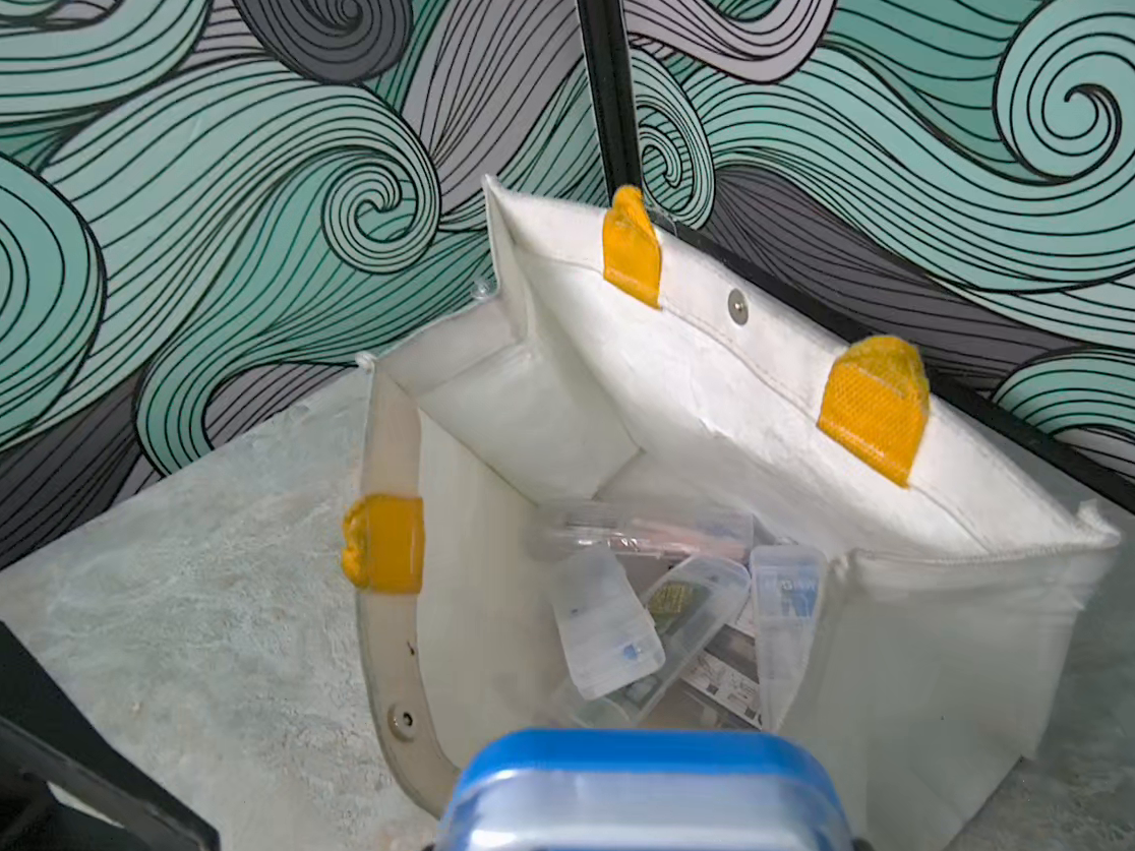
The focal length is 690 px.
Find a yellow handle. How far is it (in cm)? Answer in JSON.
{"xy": [870, 409], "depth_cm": 23.2}
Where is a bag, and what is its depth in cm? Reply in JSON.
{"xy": [632, 379], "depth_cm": 33.6}
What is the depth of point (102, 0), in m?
0.444
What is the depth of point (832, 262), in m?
0.578
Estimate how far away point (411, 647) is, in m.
0.276
